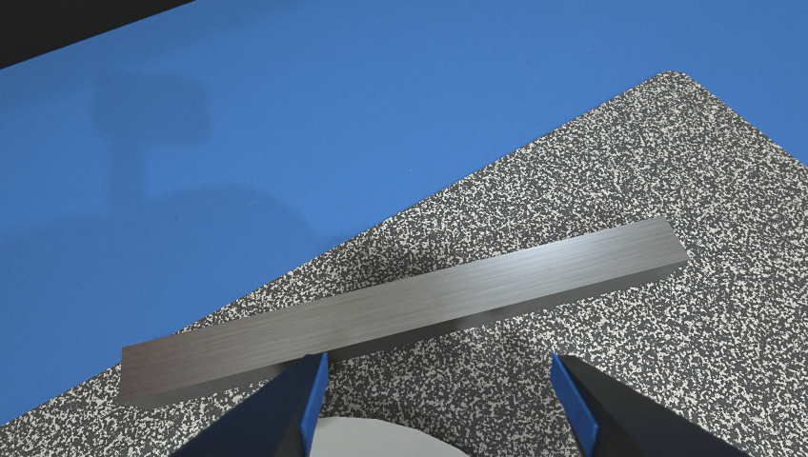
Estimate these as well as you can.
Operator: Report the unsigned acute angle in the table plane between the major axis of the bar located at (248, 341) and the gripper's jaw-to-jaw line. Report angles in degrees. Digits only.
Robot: 14
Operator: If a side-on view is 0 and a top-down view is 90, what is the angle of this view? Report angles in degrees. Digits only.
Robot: 62
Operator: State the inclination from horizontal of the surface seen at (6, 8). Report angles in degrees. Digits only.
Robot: 90
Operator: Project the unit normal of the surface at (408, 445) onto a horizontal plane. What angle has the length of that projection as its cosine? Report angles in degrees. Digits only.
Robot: 76
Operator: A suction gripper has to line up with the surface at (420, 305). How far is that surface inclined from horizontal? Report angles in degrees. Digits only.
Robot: 0
